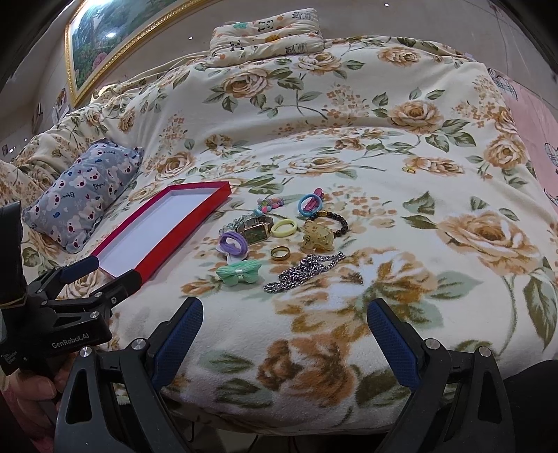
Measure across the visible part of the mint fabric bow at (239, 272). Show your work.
Real span ~ 4.6 cm
Edges: (217, 275), (258, 270)
Span in pixels = sqrt((258 - 217)**2 + (275 - 270)**2) = 41 px
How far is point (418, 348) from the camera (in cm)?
6.5
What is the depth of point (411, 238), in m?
0.226
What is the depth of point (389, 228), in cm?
25.4
